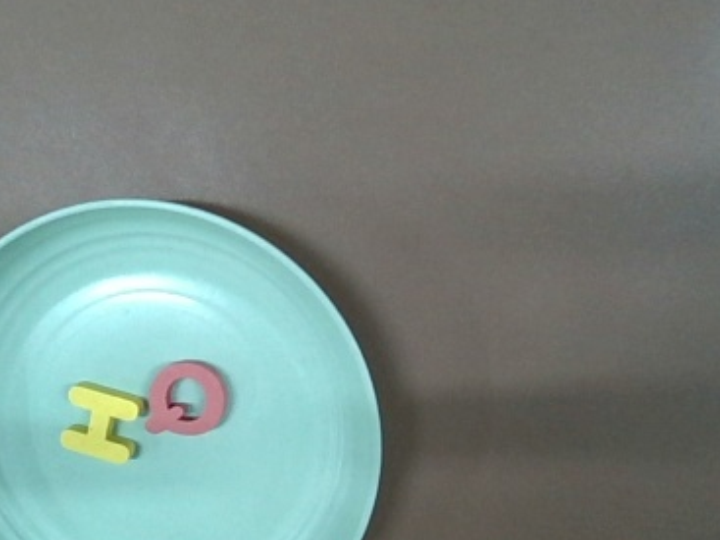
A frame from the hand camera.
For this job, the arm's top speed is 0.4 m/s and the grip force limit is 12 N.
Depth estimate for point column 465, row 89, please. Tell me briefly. Around 312 mm.
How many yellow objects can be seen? There is one yellow object.
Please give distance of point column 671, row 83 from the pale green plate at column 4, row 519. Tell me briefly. ~334 mm
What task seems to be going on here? Possibly sorting or picking up toy letters
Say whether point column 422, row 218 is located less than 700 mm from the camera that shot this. yes
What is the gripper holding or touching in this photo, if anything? Nothing visible
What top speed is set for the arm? 0.4 m/s
